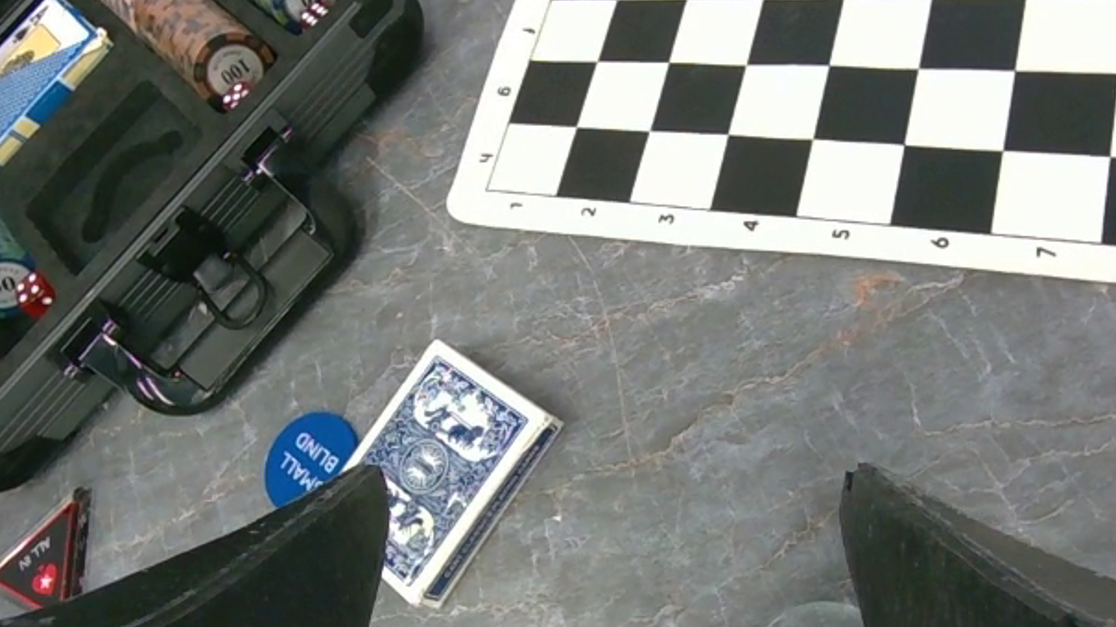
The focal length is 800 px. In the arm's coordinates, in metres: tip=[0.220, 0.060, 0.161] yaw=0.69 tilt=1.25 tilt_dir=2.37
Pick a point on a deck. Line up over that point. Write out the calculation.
Deck: pixel (452, 471)
Going straight down, the gripper lands at: (749, 573)
Error right in the picture ~ -0.112 m
Error up in the picture ~ 0.042 m
Picture right, in the arm's axes = (cos(yaw), sin(yaw)) = (cos(0.69), sin(0.69)) = (0.771, 0.637)
Picture up, in the arm's axes = (-sin(yaw), cos(yaw)) = (-0.637, 0.771)
Move = error right * picture right + error up * picture up = -0.112 * (0.771, 0.637) + 0.042 * (-0.637, 0.771) = (-0.113, -0.039) m
New position = tip + move = (0.220, 0.060) + (-0.113, -0.039) = (0.107, 0.021) m
Length of the move = sqrt((-0.113)**2 + (-0.039)**2) = 0.120 m
Already lined up (within 0.02 m)? 0.120 >= 0.02, so no
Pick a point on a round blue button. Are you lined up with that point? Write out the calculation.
Round blue button: pixel (305, 456)
Going straight down, the gripper lands at: (749, 573)
Error right in the picture ~ -0.195 m
Error up in the picture ~ 0.059 m
Picture right, in the arm's axes = (cos(yaw), sin(yaw)) = (cos(0.69), sin(0.69)) = (0.771, 0.637)
Picture up, in the arm's axes = (-sin(yaw), cos(yaw)) = (-0.637, 0.771)
Move = error right * picture right + error up * picture up = -0.195 * (0.771, 0.637) + 0.059 * (-0.637, 0.771) = (-0.188, -0.079) m
New position = tip + move = (0.220, 0.060) + (-0.188, -0.079) = (0.032, -0.019) m
Length of the move = sqrt((-0.188)**2 + (-0.079)**2) = 0.204 m
Lined up (within 0.02 m)? 0.204 >= 0.02, so no
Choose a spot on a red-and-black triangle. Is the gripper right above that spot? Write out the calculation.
Red-and-black triangle: pixel (43, 557)
Going straight down, the gripper lands at: (749, 573)
Error right in the picture ~ -0.340 m
Error up in the picture ~ 0.019 m
Picture right, in the arm's axes = (cos(yaw), sin(yaw)) = (cos(0.69), sin(0.69)) = (0.771, 0.637)
Picture up, in the arm's axes = (-sin(yaw), cos(yaw)) = (-0.637, 0.771)
Move = error right * picture right + error up * picture up = -0.340 * (0.771, 0.637) + 0.019 * (-0.637, 0.771) = (-0.274, -0.202) m
New position = tip + move = (0.220, 0.060) + (-0.274, -0.202) = (-0.054, -0.142) m
Length of the move = sqrt((-0.274)**2 + (-0.202)**2) = 0.340 m
Lined up (within 0.02 m)? 0.340 >= 0.02, so no
